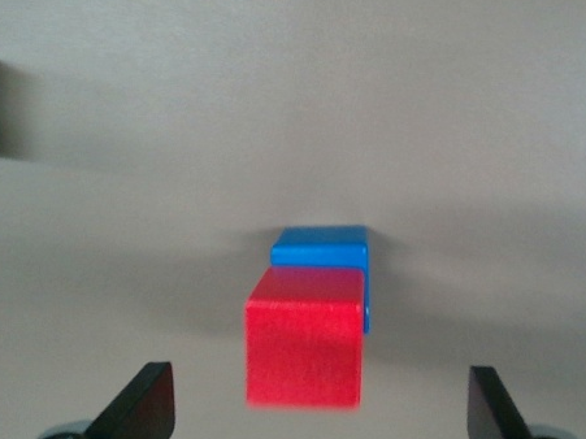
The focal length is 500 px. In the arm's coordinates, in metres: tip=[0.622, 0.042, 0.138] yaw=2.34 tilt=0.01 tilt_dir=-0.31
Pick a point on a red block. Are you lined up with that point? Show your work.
Red block: at (305, 313)
Going straight down, the gripper lands at: (333, 329)
Offset right in the image ≈ -0.011 m
Offset up in the image ≈ 0.007 m
Image right, in the arm's axes = (cos(yaw), sin(yaw)) = (cos(2.34), sin(2.34)) = (-0.696, 0.718)
Image up, in the arm's axes = (-sin(yaw), cos(yaw)) = (-0.718, -0.696)
Move = offset right · image right + offset up · image up = -0.011 · (-0.696, 0.718) + 0.007 · (-0.718, -0.696) = (0.003, -0.013) m
Target = tip + move = (0.622, 0.042) + (0.003, -0.013) = (0.625, 0.029) m
Distance to move = √(0.003² + (-0.013)²) = 0.013 m
Lined up (within 0.02 m)? 0.013 < 0.02, so yes
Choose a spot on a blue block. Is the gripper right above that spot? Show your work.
Blue block: at (302, 246)
Going straight down, the gripper lands at: (333, 329)
Offset right in the image ≈ -0.019 m
Offset up in the image ≈ 0.022 m
Image right, in the arm's axes = (cos(yaw), sin(yaw)) = (cos(2.34), sin(2.34)) = (-0.696, 0.718)
Image up, in the arm's axes = (-sin(yaw), cos(yaw)) = (-0.718, -0.696)
Move = offset right · image right + offset up · image up = -0.019 · (-0.696, 0.718) + 0.022 · (-0.718, -0.696) = (-0.003, -0.029) m
Target = tip + move = (0.622, 0.042) + (-0.003, -0.029) = (0.619, 0.013) m
Distance to move = √((-0.003)² + (-0.029)²) = 0.029 m
Lined up (within 0.02 m)? 0.029 ≥ 0.02, so no
